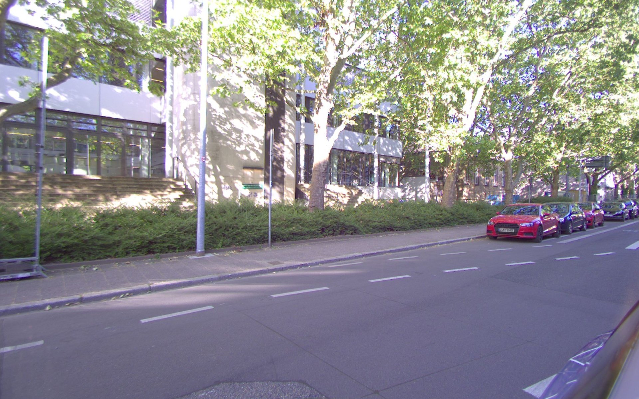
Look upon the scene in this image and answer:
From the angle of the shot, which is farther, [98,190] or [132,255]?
[98,190]

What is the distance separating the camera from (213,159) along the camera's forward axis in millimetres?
16674

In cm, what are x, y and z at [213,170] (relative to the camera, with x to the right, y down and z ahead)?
(-514, -125, 1670)

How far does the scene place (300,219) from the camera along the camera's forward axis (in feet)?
35.1

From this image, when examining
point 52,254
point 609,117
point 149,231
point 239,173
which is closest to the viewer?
point 52,254

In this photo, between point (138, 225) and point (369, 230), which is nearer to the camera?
point (138, 225)

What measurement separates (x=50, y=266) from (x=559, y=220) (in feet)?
55.2

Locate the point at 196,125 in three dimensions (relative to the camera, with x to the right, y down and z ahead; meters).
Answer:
(-5.96, -3.38, 16.51)

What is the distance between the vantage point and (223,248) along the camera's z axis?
8.54 m

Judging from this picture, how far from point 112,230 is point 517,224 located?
1287 centimetres

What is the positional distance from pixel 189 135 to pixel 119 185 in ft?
13.1

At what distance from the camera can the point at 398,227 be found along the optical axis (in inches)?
528

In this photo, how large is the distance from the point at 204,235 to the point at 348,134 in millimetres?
23010

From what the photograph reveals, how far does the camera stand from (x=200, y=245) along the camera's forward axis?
7.95 meters

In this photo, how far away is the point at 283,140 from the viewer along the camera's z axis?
763 inches

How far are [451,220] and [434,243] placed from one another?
211 inches

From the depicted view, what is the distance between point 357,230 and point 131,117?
14655 mm

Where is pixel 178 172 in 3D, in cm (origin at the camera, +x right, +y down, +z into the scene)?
(-703, -115, 1695)

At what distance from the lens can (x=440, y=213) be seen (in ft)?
51.9

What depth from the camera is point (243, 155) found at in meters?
17.7

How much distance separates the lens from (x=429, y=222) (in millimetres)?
15000

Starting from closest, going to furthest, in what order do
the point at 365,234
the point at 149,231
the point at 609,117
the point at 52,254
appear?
the point at 52,254, the point at 149,231, the point at 365,234, the point at 609,117
